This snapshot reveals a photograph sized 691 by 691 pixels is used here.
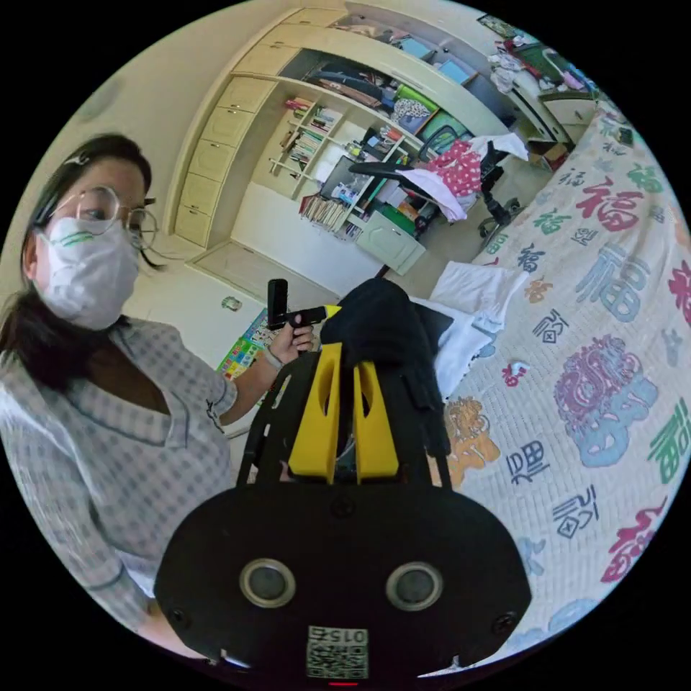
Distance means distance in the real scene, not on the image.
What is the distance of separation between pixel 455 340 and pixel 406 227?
5.820 feet

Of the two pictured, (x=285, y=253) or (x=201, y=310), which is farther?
(x=285, y=253)

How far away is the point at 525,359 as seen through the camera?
10.24 inches

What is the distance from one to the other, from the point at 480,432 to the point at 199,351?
1.580 metres

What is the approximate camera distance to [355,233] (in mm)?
1734

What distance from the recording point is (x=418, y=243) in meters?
1.663

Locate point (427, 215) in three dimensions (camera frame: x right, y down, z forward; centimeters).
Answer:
(85.4, -143.6, 176.4)

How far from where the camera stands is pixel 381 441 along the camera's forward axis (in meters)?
0.066

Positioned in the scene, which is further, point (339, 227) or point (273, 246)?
point (273, 246)

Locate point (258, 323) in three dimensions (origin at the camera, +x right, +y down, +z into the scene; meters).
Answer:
(-0.775, -0.243, 1.652)

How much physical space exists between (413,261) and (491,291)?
5.462ft

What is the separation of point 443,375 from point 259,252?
2.740 metres

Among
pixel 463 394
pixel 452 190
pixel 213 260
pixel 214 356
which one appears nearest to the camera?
pixel 463 394

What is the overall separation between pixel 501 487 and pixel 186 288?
7.162ft

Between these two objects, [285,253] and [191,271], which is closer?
[191,271]

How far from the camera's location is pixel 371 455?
6.2cm

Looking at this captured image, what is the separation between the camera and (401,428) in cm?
7.0

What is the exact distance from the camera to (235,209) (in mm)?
1858

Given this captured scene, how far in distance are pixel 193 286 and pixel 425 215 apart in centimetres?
238.4

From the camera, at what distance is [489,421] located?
11.08 inches

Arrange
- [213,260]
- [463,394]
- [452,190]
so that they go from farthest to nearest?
[213,260]
[452,190]
[463,394]

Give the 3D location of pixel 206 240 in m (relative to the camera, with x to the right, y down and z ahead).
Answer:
(-1.575, -1.242, 1.739)

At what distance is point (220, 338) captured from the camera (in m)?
1.365
